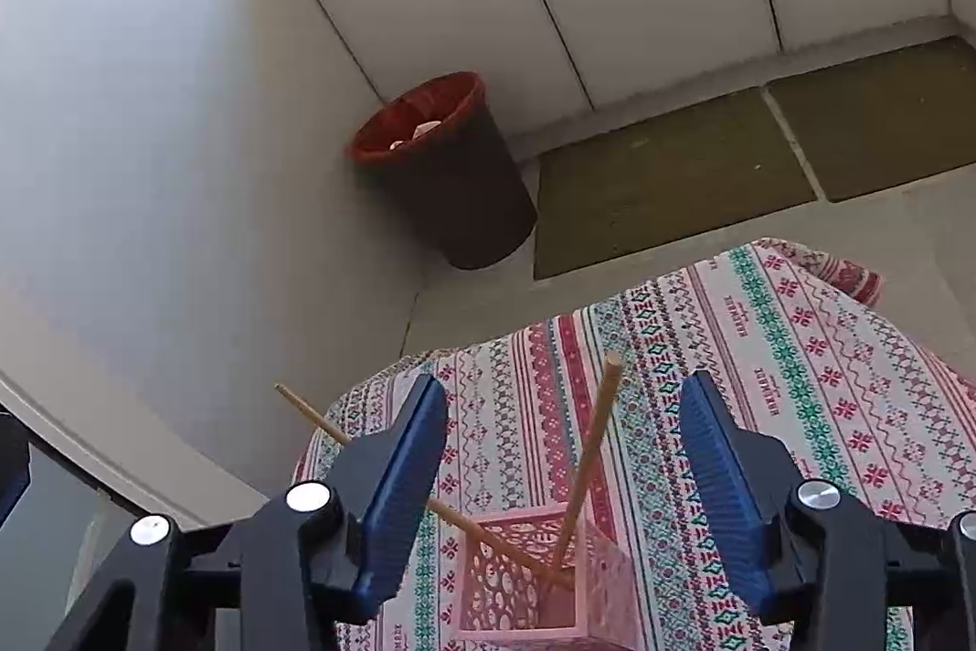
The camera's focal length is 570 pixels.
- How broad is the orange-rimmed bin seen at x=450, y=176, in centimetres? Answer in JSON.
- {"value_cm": 22.1}
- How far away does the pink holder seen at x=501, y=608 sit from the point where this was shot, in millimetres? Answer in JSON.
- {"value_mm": 271}
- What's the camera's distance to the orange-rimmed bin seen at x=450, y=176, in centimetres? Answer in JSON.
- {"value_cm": 92.0}
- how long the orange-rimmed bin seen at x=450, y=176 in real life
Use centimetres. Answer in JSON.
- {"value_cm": 37.2}
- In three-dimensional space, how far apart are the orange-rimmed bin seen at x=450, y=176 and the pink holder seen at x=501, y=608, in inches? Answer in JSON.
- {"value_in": 29.2}
